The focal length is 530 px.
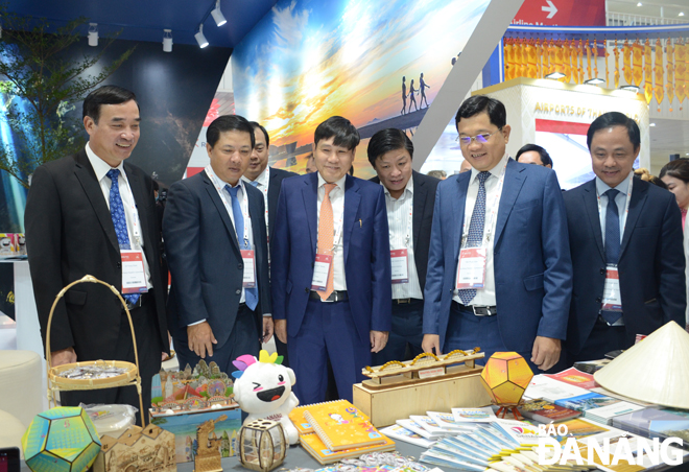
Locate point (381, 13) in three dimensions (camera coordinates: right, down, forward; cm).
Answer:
(36, -216, 514)

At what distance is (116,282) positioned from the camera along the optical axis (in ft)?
7.43

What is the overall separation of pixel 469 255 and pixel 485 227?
0.14m

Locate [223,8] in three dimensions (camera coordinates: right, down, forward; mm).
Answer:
(-1842, -3469, 8117)

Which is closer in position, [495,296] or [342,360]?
[495,296]

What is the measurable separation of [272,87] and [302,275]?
599cm

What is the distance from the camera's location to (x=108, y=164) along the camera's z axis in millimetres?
2387

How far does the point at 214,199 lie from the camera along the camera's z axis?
262 cm

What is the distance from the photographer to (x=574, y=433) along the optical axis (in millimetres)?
1475

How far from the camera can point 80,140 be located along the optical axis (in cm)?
763

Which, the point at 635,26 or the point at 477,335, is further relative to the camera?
the point at 635,26

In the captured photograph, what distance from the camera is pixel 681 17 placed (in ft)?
39.4

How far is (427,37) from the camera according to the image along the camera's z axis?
176 inches

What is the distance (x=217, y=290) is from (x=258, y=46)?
22.6 feet

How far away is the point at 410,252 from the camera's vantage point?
2.92 metres

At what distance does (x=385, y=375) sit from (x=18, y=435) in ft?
5.13

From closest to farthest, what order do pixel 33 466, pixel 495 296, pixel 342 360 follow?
pixel 33 466, pixel 495 296, pixel 342 360

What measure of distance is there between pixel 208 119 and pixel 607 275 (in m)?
8.66

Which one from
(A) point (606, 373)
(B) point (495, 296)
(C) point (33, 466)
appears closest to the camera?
(C) point (33, 466)

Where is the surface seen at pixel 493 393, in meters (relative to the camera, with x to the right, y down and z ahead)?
(0.44, 0.46, 1.57)

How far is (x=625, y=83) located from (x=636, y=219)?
8.31 metres

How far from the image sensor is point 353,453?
4.50ft
